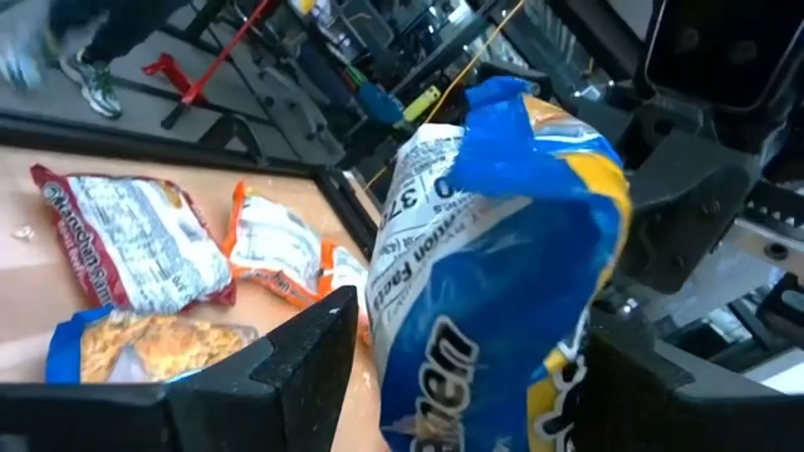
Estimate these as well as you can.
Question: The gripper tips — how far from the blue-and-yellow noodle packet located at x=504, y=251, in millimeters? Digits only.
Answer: 53

